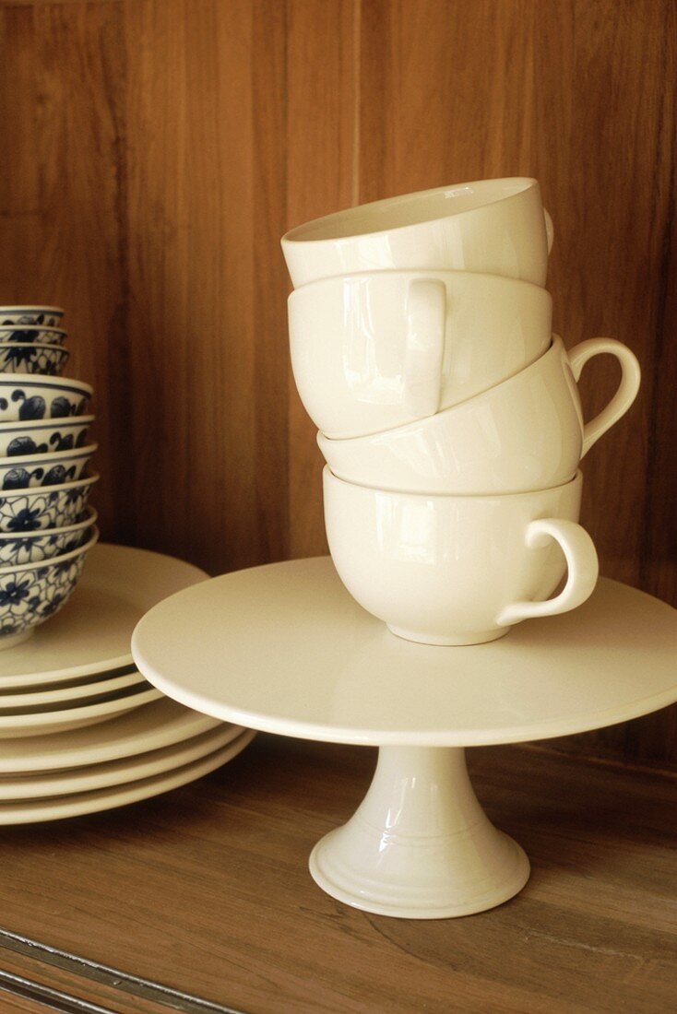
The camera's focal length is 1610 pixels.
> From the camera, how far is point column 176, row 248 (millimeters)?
859 mm
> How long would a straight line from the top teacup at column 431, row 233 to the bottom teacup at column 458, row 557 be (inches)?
4.8 in
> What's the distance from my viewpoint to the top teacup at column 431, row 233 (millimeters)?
593 mm
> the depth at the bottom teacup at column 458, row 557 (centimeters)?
61.0 cm
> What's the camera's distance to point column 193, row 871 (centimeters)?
67.2 cm
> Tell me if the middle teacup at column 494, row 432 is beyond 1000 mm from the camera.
No
